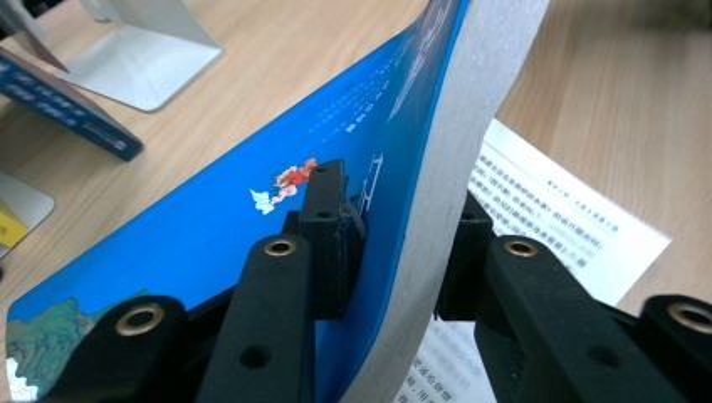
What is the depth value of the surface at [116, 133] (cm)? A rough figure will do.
23 centimeters, roughly.
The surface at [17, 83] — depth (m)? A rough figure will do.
About 0.18 meters.
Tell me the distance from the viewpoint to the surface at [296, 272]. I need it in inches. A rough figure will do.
3 inches or so.
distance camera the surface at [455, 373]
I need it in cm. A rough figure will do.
About 15 centimeters from the camera.
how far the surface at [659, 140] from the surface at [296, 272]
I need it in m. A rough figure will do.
It's about 0.24 meters.
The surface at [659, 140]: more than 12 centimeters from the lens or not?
yes
